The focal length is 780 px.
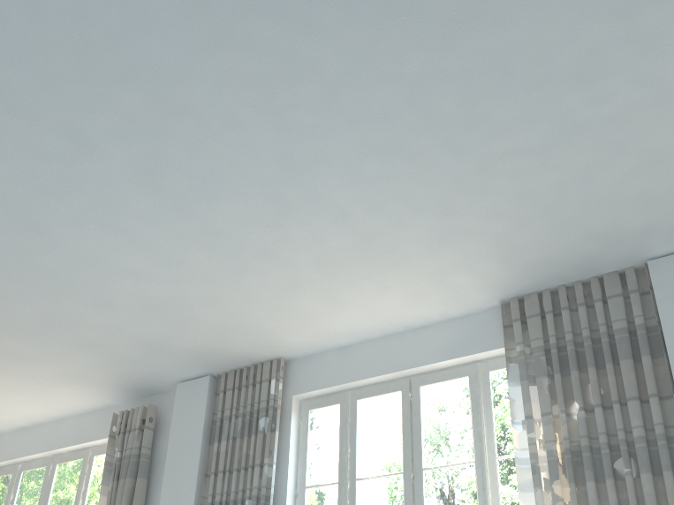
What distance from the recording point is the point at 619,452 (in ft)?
15.0

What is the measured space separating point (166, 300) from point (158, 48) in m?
2.42

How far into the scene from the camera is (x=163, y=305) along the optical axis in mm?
5646

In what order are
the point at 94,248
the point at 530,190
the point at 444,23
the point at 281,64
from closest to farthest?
the point at 444,23 < the point at 281,64 < the point at 530,190 < the point at 94,248

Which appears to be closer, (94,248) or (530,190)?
(530,190)

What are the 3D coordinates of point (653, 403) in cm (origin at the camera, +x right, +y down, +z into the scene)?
(180, 86, 455)

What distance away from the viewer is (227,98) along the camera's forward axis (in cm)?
383

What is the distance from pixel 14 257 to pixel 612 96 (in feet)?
12.4

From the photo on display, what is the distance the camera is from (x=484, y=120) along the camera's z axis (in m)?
3.93

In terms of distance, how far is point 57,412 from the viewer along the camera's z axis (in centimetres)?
754

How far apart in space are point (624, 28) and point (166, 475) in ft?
15.8

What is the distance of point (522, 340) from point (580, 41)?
229cm

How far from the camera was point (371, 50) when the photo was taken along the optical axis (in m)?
3.55

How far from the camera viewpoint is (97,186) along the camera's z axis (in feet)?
14.6

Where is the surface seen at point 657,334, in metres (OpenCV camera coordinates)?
(1.93, 0.49, 4.79)

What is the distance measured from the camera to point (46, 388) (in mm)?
7019

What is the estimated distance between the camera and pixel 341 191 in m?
4.44

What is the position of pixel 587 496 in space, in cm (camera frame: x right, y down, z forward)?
(144, 140, 456)

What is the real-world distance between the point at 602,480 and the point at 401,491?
140 centimetres

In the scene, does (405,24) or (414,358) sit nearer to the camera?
(405,24)

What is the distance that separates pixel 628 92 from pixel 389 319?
8.32ft

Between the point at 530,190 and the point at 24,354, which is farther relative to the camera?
the point at 24,354

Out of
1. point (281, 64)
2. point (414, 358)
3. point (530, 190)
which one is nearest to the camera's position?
point (281, 64)
